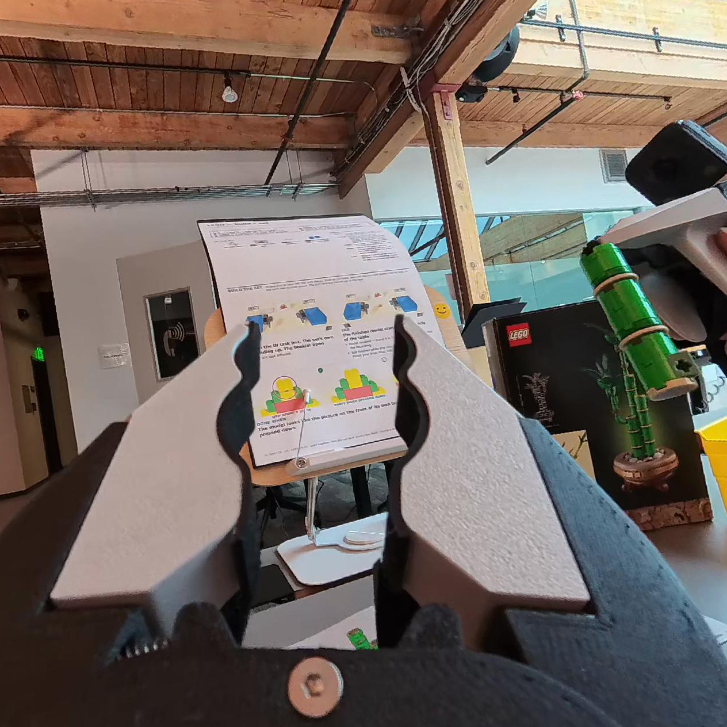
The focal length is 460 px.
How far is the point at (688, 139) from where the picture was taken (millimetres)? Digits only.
311
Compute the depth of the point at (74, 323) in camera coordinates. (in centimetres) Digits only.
408.1
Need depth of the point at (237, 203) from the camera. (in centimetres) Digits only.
465.9
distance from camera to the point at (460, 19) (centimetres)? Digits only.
304.1
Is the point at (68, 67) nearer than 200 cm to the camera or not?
nope
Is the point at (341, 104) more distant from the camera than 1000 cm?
nope
